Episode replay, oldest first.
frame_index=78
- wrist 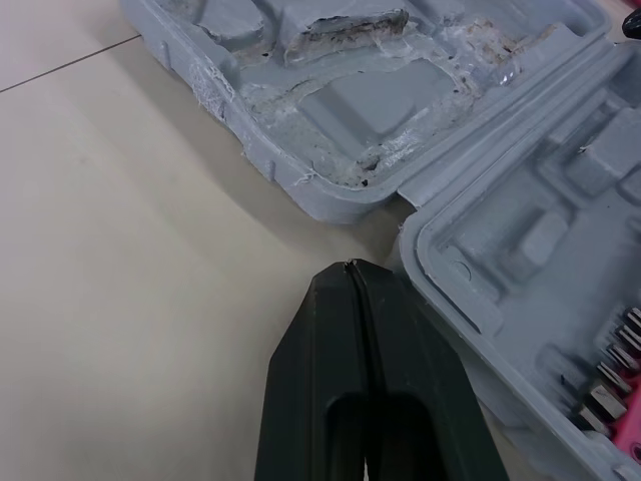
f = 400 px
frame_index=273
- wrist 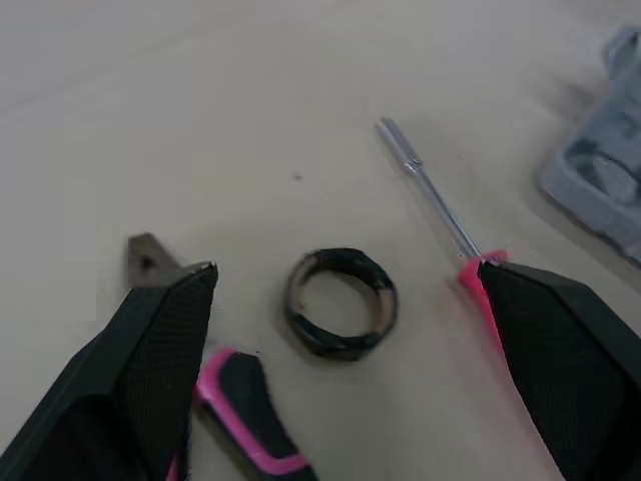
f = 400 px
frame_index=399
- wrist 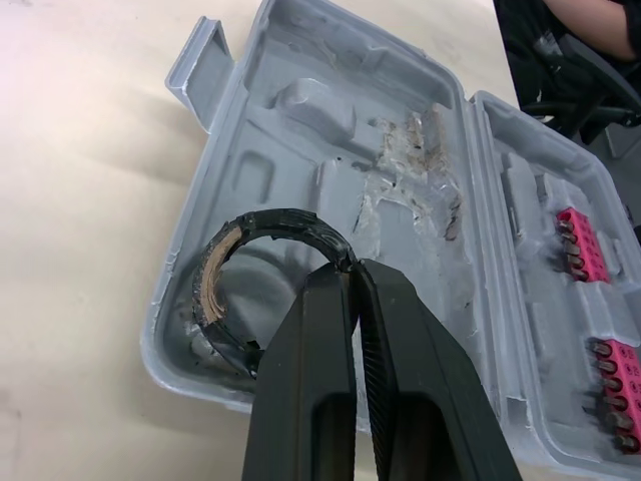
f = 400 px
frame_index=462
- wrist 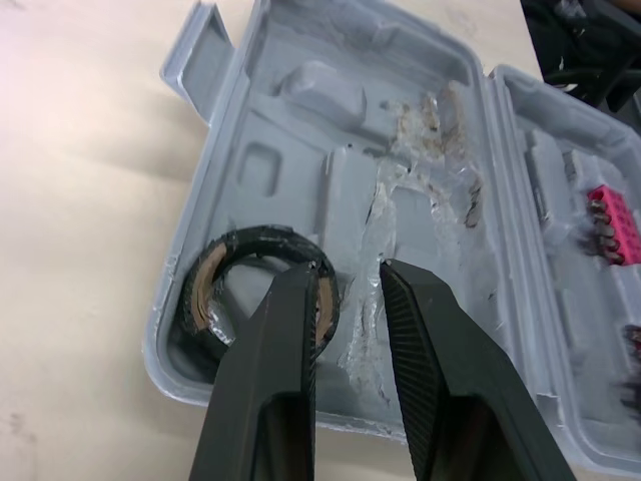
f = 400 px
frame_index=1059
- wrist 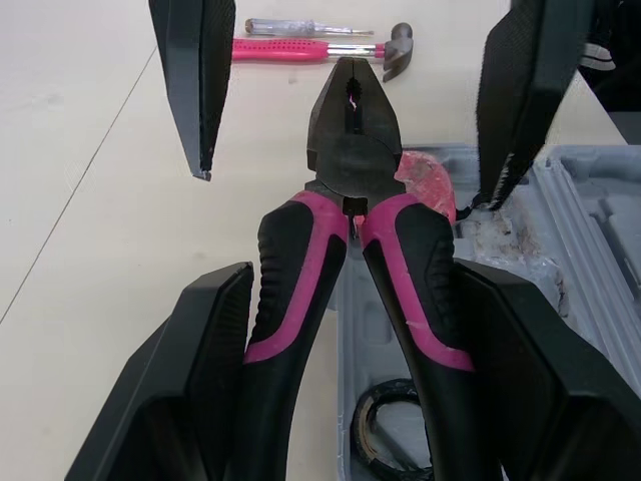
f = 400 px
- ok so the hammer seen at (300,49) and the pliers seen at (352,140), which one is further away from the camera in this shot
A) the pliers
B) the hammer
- B
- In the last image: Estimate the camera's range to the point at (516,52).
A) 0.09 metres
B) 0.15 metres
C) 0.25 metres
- A
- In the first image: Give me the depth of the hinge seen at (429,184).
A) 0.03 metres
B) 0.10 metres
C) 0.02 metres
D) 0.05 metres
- B
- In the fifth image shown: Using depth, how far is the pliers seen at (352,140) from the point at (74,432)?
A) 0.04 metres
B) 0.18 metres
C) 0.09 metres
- B
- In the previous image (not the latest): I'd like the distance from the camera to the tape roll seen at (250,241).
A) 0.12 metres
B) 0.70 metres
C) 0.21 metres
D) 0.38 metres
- A
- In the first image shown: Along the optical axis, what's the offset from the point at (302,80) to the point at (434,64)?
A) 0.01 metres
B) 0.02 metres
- B
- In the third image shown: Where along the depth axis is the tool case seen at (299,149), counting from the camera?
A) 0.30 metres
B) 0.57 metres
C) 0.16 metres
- C
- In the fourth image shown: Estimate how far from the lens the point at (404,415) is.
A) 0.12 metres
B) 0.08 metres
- B
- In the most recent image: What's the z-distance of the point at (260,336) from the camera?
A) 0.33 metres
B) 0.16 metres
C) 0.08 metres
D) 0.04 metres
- C
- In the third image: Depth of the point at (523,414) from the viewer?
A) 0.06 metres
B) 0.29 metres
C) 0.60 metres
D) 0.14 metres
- D
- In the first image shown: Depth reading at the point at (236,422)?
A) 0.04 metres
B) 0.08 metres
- B
